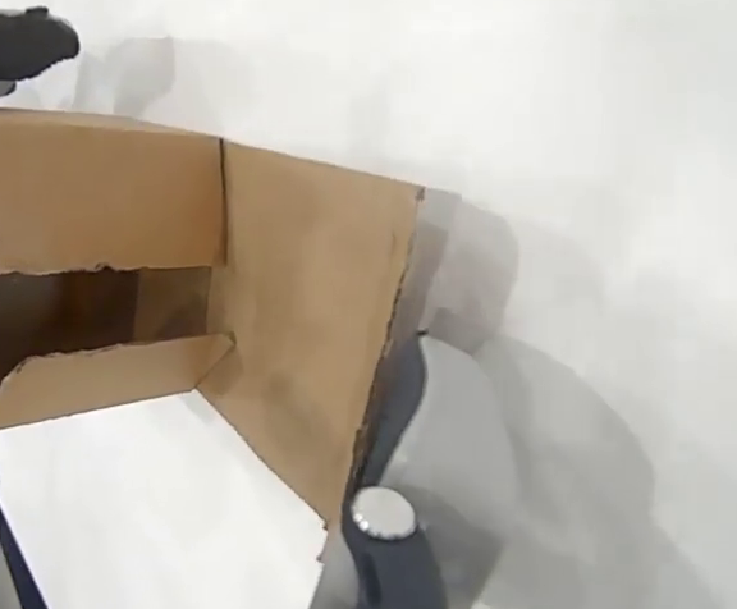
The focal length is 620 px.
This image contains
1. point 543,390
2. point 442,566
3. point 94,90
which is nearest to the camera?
point 442,566

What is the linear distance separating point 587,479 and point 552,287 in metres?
0.03

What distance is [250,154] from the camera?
0.524 ft

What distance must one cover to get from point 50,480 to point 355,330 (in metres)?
0.30

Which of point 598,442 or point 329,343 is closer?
point 598,442

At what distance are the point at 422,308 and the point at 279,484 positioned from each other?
0.236 ft

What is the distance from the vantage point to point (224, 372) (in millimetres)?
170

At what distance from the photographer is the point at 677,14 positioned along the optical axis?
0.10m

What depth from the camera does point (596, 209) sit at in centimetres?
11.0

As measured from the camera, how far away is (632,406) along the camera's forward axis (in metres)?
0.11

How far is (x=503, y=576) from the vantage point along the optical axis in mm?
123

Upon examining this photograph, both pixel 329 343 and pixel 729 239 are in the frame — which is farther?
pixel 329 343

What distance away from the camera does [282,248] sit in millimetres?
151

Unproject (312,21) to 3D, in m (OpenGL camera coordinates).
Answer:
(-0.014, 0.069, -0.154)

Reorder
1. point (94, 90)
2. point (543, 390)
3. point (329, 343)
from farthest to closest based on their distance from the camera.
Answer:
1. point (94, 90)
2. point (329, 343)
3. point (543, 390)

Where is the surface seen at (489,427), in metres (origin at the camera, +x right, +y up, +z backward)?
(0.018, -0.019, -0.100)

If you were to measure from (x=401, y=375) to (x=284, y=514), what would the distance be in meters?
0.08

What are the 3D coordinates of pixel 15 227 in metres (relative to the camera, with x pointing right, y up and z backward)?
(-0.083, 0.020, -0.132)

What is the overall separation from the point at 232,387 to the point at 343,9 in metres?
0.10

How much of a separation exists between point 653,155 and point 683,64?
0.50 inches

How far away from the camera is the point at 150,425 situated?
0.763ft

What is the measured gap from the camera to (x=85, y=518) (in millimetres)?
299
